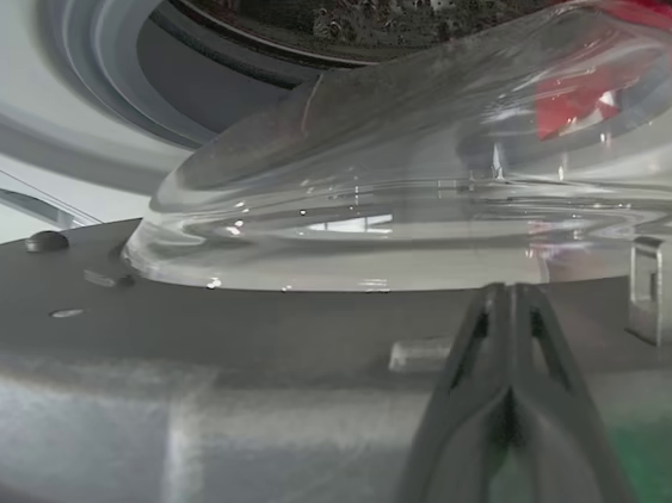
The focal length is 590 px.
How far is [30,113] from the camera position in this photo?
0.974 ft

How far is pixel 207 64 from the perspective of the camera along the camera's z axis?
0.332 meters

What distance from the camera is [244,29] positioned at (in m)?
0.353

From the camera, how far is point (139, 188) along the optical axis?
371 mm

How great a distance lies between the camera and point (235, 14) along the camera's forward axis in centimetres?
35.0
